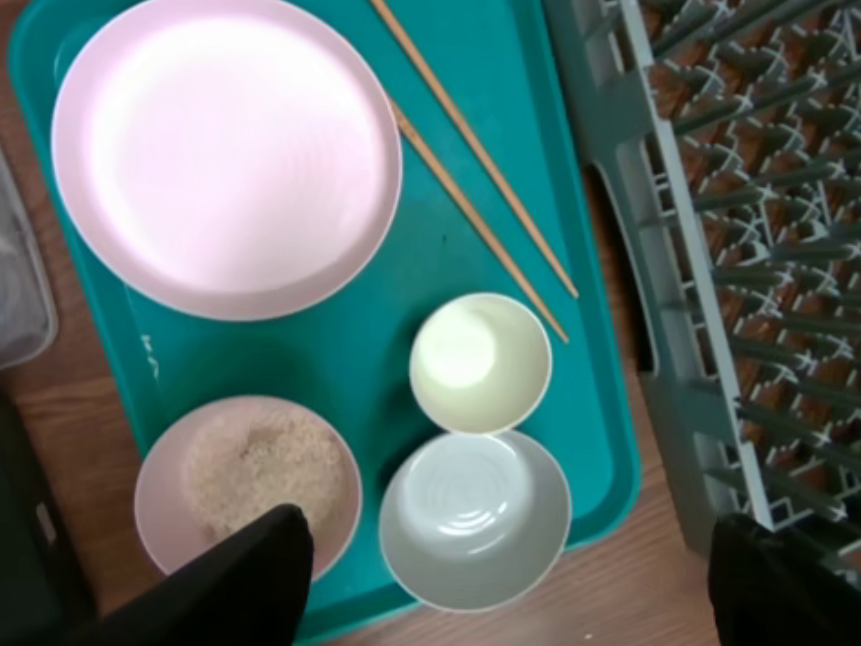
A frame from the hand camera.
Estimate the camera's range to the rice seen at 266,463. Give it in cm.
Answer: It's roughly 36.0 centimetres from the lens.
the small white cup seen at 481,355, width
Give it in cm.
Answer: About 7.5 centimetres, judging by the image.
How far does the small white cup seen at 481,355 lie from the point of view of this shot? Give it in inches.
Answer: 12.6 inches or so.
